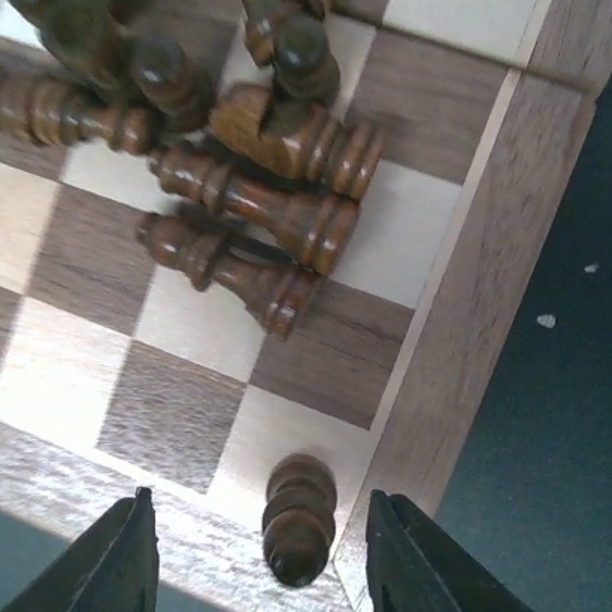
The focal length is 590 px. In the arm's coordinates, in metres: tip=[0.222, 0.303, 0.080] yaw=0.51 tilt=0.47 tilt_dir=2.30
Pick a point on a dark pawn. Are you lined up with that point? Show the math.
Dark pawn: at (299, 527)
Where the gripper would land: (277, 477)
Error right in the picture ≈ 0.005 m
Error up in the picture ≈ -0.005 m
Picture right, in the arm's axes = (cos(yaw), sin(yaw)) = (cos(0.51), sin(0.51)) = (0.873, 0.488)
Picture up, in the arm's axes = (-sin(yaw), cos(yaw)) = (-0.488, 0.873)
Move = error right × picture right + error up × picture up = 0.005 × (0.873, 0.488) + (-0.005) × (-0.488, 0.873) = (0.007, -0.002) m
Goal = tip + move = (0.222, 0.303) + (0.007, -0.002) = (0.229, 0.301) m
Length of the move = √(0.007² + (-0.002)²) = 0.007 m
Lined up (within 0.02 m)? 0.007 < 0.02, so yes
